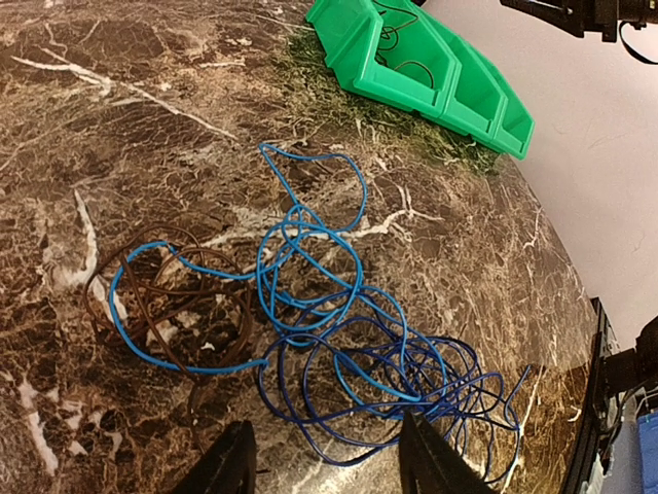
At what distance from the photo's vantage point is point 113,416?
0.377 feet

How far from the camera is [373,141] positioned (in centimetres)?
30.2

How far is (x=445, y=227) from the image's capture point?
1.004ft

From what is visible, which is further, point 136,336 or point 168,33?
point 168,33

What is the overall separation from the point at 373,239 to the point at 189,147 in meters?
0.136

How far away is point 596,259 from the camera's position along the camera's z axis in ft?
1.786

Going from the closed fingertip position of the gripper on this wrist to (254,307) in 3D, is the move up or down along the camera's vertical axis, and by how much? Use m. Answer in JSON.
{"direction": "up", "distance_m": 0.025}

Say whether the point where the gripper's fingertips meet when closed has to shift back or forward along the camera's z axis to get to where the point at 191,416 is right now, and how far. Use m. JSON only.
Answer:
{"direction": "forward", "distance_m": 0.040}

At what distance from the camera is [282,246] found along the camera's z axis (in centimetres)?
19.8

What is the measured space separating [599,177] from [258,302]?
65.2cm

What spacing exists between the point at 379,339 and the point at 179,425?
0.412 ft

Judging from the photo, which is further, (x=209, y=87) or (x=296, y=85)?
(x=296, y=85)

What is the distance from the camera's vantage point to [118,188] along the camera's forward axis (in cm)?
15.8

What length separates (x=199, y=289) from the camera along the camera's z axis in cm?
16.0

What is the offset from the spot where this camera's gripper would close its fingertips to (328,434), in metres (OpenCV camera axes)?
(0.002, 0.040, 0.070)

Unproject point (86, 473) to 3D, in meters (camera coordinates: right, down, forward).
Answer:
(-0.092, 0.088, 0.097)

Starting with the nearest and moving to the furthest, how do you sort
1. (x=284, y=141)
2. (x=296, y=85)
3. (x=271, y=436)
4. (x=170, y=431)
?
1. (x=170, y=431)
2. (x=271, y=436)
3. (x=284, y=141)
4. (x=296, y=85)

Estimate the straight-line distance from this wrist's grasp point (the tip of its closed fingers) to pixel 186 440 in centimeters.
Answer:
7.3

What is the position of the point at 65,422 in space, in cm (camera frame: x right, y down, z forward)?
(-10.1, 6.9, 10.2)

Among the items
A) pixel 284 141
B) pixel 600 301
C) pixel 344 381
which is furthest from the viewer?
pixel 600 301

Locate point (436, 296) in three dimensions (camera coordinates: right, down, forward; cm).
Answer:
(8.7, 3.6, 25.5)

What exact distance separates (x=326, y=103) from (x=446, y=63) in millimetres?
153

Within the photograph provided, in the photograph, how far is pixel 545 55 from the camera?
49.3 cm

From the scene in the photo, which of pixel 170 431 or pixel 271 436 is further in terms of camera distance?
pixel 271 436

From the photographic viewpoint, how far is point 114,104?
17.5 centimetres

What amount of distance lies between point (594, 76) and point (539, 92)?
0.384 ft

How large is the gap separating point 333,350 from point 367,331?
42 mm
